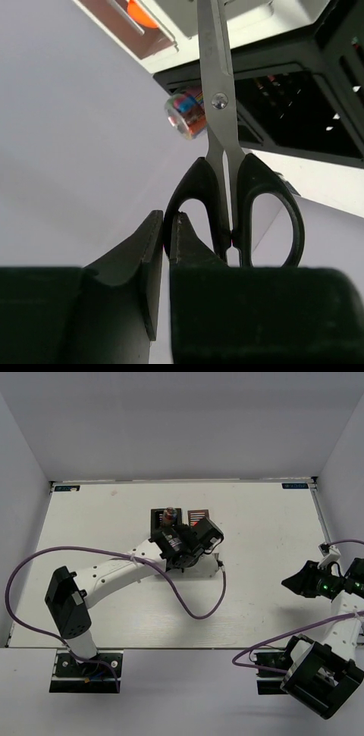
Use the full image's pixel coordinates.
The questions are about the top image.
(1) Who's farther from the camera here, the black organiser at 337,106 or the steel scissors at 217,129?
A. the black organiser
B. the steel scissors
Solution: A
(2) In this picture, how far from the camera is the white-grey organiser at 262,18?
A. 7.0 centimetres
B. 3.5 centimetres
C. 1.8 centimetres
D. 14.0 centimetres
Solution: D
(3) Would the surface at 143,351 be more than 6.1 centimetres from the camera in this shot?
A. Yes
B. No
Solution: A
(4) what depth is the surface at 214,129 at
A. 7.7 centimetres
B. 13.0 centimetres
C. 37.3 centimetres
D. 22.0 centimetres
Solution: B
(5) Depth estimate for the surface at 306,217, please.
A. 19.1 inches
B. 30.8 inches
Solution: B
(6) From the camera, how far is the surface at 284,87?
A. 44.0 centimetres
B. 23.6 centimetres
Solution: B
